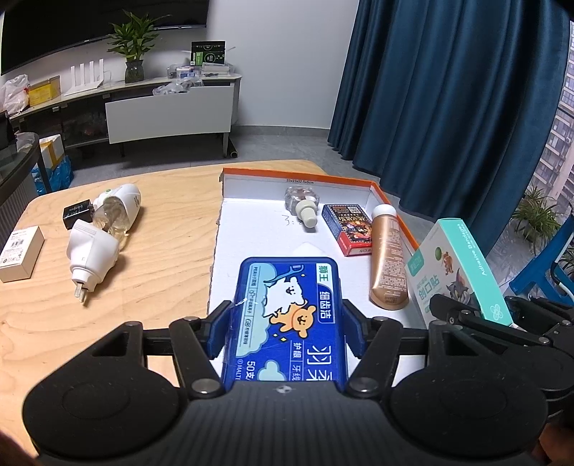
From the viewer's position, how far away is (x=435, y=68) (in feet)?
2.90

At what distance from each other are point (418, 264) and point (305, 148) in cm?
158.3

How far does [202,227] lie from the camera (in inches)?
13.09

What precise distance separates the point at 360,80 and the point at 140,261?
156.4cm

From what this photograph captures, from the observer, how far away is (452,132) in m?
0.92

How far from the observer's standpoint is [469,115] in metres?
0.84

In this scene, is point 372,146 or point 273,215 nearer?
point 273,215

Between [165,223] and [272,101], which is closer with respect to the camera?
[165,223]

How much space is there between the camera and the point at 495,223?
756 millimetres

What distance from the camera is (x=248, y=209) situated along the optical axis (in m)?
0.37

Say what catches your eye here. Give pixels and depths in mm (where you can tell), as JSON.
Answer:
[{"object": "teal box", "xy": [455, 273], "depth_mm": 166}, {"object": "small black box", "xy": [75, 215]}, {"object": "clear bottle", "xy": [303, 203]}, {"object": "small white box", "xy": [20, 253]}, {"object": "wooden table", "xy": [161, 251], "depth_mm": 290}, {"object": "blue dental floss box", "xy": [287, 286], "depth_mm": 144}]

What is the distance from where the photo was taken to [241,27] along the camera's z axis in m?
1.17

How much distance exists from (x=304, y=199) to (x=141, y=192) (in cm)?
25.8

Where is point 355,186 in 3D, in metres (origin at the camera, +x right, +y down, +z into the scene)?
(0.107, -0.090, 0.394)

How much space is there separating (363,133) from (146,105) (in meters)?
1.15

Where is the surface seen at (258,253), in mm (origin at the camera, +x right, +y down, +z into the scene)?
(-32, 9, 309)

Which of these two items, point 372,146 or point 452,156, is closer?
point 452,156

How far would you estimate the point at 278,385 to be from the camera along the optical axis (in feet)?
0.20
